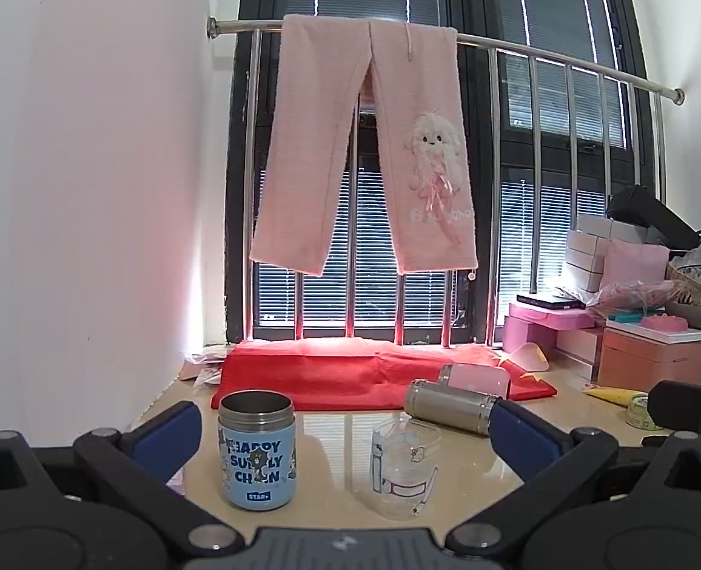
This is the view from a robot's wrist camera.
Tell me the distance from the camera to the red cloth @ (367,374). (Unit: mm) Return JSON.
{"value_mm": 890}

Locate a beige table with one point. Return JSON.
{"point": [331, 501]}

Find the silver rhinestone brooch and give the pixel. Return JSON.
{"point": null}

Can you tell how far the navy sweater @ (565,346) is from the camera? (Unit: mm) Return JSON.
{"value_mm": null}

